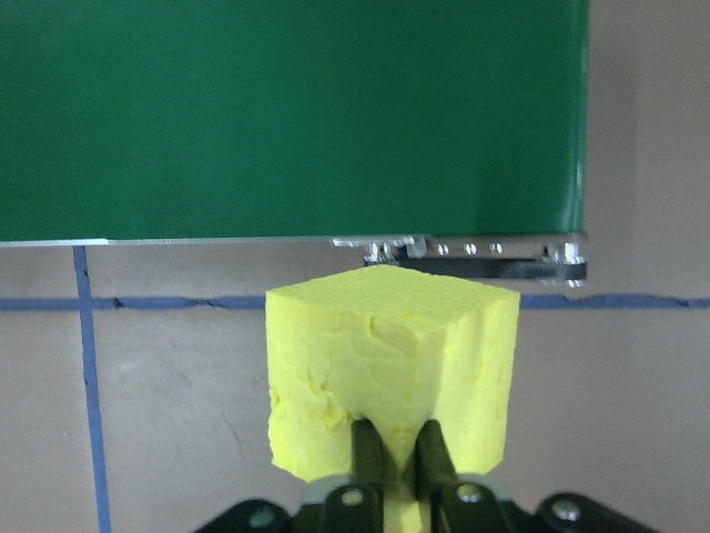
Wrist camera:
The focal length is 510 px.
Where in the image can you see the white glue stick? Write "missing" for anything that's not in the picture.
missing
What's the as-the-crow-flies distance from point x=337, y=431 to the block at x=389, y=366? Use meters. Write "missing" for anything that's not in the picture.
0.032 m
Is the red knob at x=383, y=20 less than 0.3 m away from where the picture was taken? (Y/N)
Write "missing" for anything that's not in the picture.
missing
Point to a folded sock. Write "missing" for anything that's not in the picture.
missing
